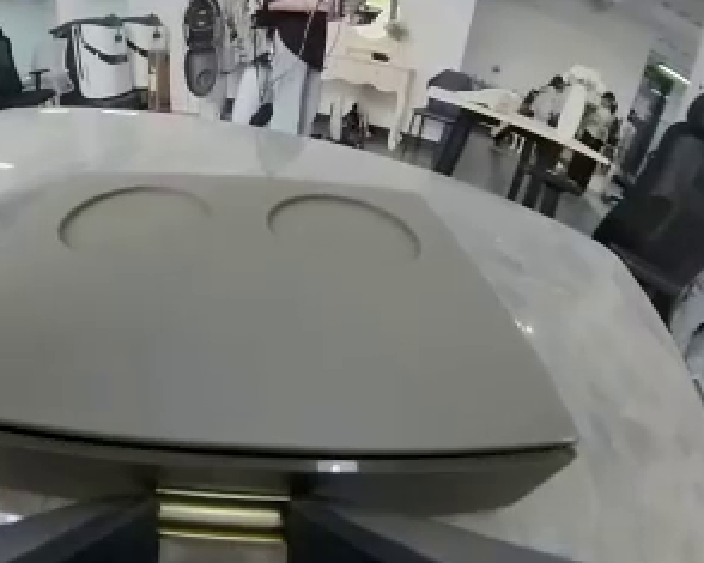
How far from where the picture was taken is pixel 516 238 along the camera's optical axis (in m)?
0.367

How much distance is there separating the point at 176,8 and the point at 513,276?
4576 mm

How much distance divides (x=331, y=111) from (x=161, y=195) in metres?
3.447

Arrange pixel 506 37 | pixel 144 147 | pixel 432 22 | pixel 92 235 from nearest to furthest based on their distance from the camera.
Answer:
pixel 92 235
pixel 144 147
pixel 432 22
pixel 506 37

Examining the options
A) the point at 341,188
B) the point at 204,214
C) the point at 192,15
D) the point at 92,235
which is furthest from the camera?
the point at 192,15

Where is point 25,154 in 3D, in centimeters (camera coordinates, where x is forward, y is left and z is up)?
(32.1, 39.8, 18.1)

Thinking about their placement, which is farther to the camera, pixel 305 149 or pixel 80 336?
pixel 305 149

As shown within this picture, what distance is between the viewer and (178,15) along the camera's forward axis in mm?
3194

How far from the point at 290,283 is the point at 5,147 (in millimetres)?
530

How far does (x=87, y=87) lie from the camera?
274.4 cm

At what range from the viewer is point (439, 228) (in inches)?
7.55

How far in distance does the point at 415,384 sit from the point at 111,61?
13.648 ft

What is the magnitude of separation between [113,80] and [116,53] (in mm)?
275

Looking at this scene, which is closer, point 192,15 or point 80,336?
point 80,336

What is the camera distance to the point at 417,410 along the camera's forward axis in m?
0.103

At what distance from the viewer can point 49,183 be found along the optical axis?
26.7cm

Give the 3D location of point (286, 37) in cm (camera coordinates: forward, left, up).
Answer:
(149.5, 23.2, 112.7)

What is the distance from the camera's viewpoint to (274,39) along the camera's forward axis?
4.957 ft

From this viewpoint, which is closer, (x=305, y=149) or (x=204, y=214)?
(x=204, y=214)

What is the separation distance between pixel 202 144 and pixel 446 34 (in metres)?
3.668

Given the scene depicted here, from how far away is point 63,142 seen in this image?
1.198 ft

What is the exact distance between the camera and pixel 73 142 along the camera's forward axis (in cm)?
37.1

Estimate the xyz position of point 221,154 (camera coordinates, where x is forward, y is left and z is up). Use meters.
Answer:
(0.388, 0.144, 0.152)
